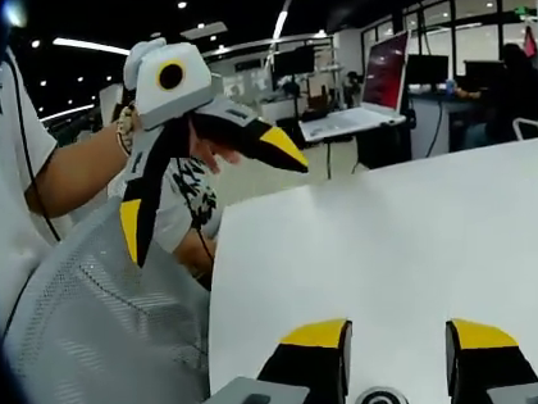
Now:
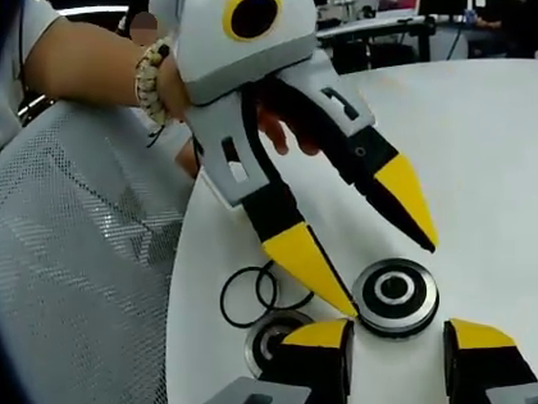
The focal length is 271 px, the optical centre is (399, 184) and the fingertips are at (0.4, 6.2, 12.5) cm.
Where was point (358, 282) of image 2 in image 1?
[357, 401]
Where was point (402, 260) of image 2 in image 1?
[385, 389]
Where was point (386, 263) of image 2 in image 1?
[374, 390]
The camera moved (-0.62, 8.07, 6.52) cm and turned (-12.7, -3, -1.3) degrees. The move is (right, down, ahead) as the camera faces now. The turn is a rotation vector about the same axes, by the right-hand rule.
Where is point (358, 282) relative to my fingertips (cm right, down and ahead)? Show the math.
Same point in image 1: (357, 401)
Lens distortion: too large to triangulate
Depth ≈ 13.1 cm
Right of the camera ≈ -2.1 cm
Down from the camera ≈ 5.0 cm
From the fingertips = (right, down, depth) - fingertips = (-2.1, 5.0, 13.1) - (0.4, 6.2, 12.5) = (-2.5, -1.2, 0.6) cm
Between the fingers? maybe
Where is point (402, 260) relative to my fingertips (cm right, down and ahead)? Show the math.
Same point in image 1: (385, 389)
Lens distortion: too large to triangulate
Depth ≈ 14.0 cm
Right of the camera = (x - centre x) * depth / focal length = (402 - 399) * 14.0 / 271 = 0.2 cm
Down from the camera = (y - centre y) * depth / focal length = (260 - 184) * 14.0 / 271 = 3.9 cm
From the fingertips = (right, down, depth) - fingertips = (0.2, 3.9, 14.0) - (0.4, 6.2, 12.5) = (-0.2, -2.3, 1.5) cm
Between the fingers? no
